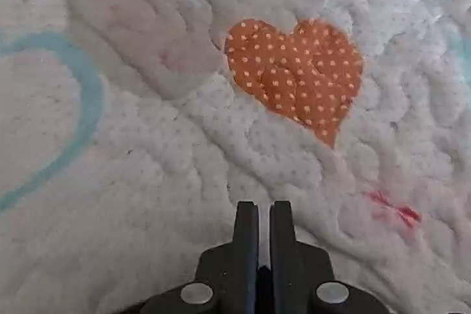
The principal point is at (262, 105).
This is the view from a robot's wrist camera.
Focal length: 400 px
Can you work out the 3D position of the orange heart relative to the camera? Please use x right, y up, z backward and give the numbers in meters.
(0.015, 0.014, -0.165)
